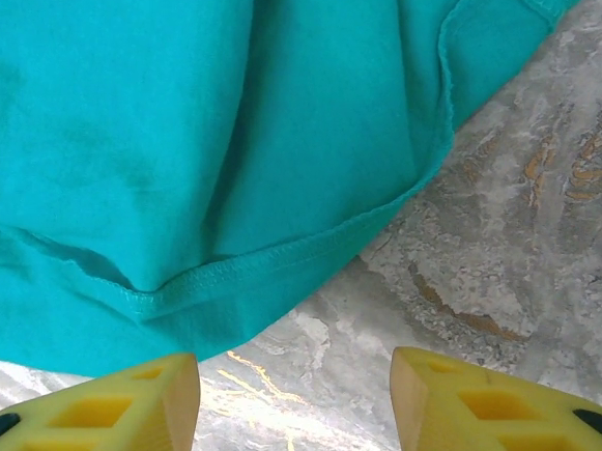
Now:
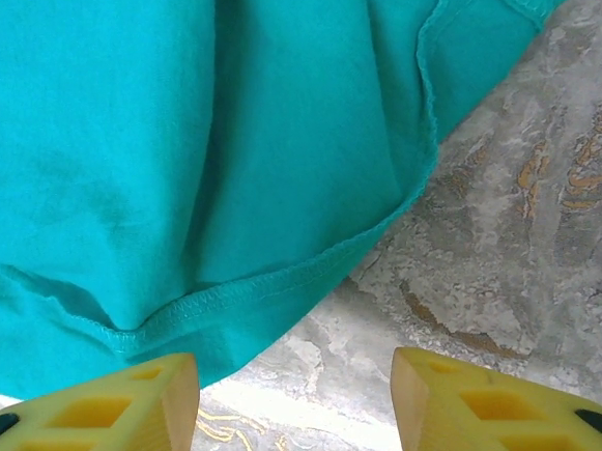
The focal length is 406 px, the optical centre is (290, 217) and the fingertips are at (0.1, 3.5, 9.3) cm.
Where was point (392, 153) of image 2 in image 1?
[411, 134]
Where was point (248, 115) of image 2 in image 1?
[275, 95]
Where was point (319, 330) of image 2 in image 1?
[328, 308]
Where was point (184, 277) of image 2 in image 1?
[203, 246]
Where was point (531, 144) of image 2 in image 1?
[538, 138]
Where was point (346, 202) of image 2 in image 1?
[365, 178]
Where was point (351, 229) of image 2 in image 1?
[369, 203]
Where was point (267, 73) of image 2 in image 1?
[296, 55]
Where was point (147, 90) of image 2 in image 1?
[185, 61]
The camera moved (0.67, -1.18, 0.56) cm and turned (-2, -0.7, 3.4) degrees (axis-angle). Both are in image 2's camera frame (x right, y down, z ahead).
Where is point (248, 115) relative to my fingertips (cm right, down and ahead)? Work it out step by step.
Same point in image 1: (275, 95)
Lens distortion: small
With the camera's turn undone = (275, 95) rotated by (2, 0.7, -3.4) degrees = (272, 80)
Shift in y = 80 - 115 = -35 px
Pixels from centre = 80 - 217 = -137 px
Depth = (focal length · move down - pixels from centre · move ahead) / shift = (406 · (-1.18) - (-137) · 0.56) / (-35) = (-479.08 - (-76.72)) / (-35) = -402.36 / (-35) = 11.5 cm
Right of the camera = (x - centre x) · depth / focal length = (248 - 290) · 11.5 / 406 = -1.2 cm
Down from the camera = (y - centre y) · depth / focal length = (115 - 217) · 11.5 / 406 = -2.9 cm
Offset = (right, down, depth) - fingertips = (-1.2, -2.9, 11.5) - (0.1, 3.5, 9.3) = (-1.3, -6.4, 2.2) cm
Between the fingers? no
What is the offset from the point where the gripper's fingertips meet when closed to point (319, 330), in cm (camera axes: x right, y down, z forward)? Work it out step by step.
Same point in image 1: (328, 308)
Lens distortion: small
With the camera's turn undone = (328, 308) rotated by (2, 0.7, -3.4) degrees = (338, 291)
Shift in y = 291 - 330 = -39 px
Pixels from centre = 291 - 217 = 74 px
Depth = (focal length · move down - pixels from centre · move ahead) / shift = (406 · (-1.18) - 74 · 0.56) / (-39) = (-479.08 - 41.44) / (-39) = -520.52 / (-39) = 13.3 cm
Right of the camera = (x - centre x) · depth / focal length = (319 - 290) · 13.3 / 406 = 1.0 cm
Down from the camera = (y - centre y) · depth / focal length = (330 - 217) · 13.3 / 406 = 3.7 cm
Offset = (right, down, depth) - fingertips = (1.0, 3.7, 13.3) - (0.1, 3.5, 9.3) = (0.9, 0.2, 4.0) cm
Between the fingers? no
